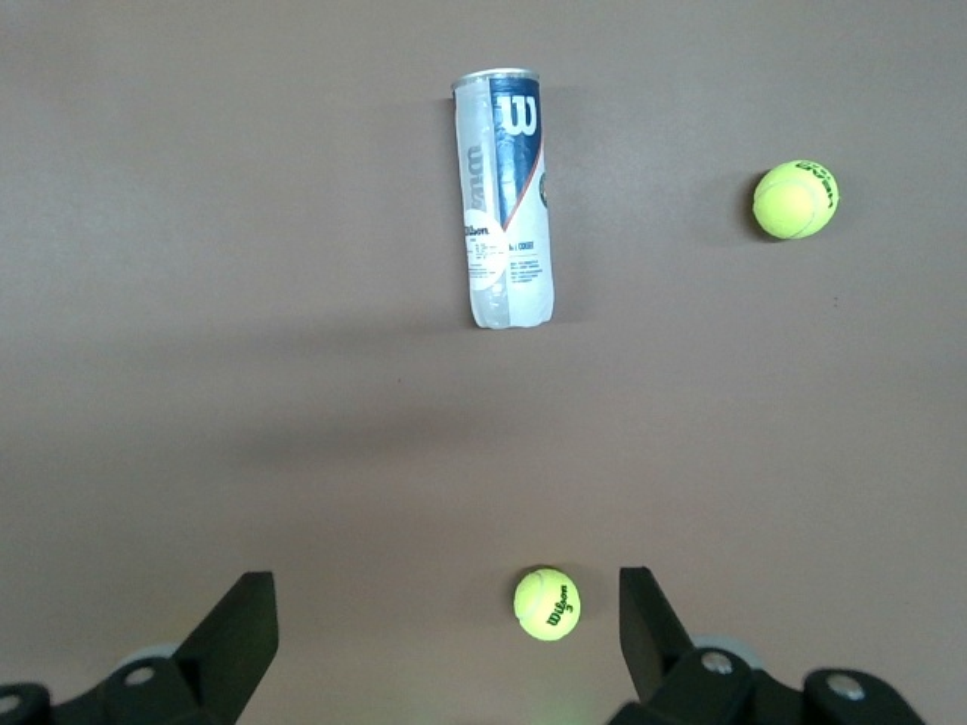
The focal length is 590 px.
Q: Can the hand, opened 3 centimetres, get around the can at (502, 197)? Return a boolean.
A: False
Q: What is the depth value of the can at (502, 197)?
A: 46.2 centimetres.
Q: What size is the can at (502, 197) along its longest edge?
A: 19.9 centimetres.
